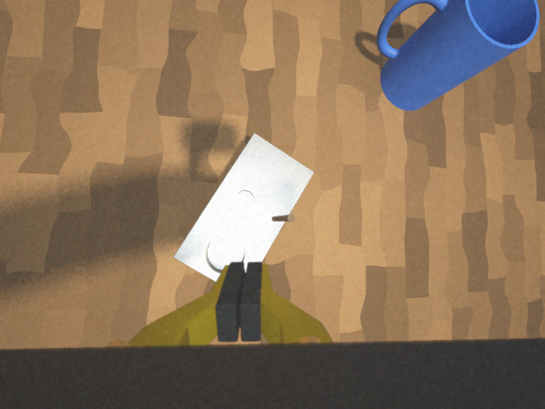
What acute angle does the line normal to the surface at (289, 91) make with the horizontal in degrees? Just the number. 90
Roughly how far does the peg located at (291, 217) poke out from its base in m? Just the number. 0.059
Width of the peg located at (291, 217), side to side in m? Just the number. 0.005
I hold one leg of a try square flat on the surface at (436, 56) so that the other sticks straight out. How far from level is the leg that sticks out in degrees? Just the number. 0
